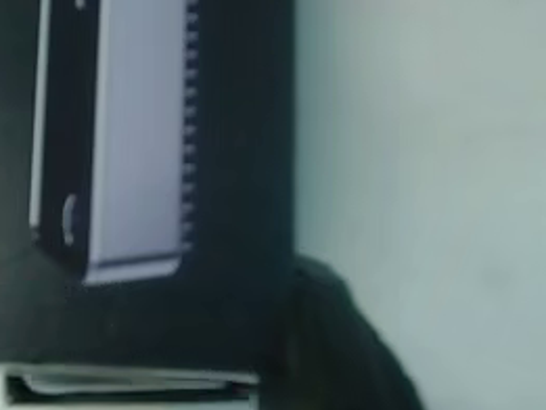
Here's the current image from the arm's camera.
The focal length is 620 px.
camera-to-spot at pixel 147,408 minus camera-to-striped lid @ 114,44?
A. 1.3 centimeters B. 2.7 centimeters
=> B. 2.7 centimeters
camera-to-spot at pixel 519,348 minus camera-to-spot at pixel 15,78?
A. 8.7 centimeters B. 2.0 centimeters C. 3.3 centimeters D. 5.4 centimeters
=> D. 5.4 centimeters
camera-to-spot at pixel 335,262 minus camera-to-spot at pixel 235,61?
A. 9.3 centimeters B. 4.4 centimeters
=> B. 4.4 centimeters
At what distance from the camera does the spot at pixel 480,356 appear?
A. 14.8 centimeters B. 26.7 centimeters
=> A. 14.8 centimeters
depth from camera for the spot at pixel 457,128
A. 15.8 centimeters B. 29.8 centimeters
=> A. 15.8 centimeters
Judging from the image, how far is the spot at pixel 15,78 from the striped lid @ 114,44?
A. 3.5 centimeters B. 1.6 centimeters C. 7.3 centimeters
=> B. 1.6 centimeters
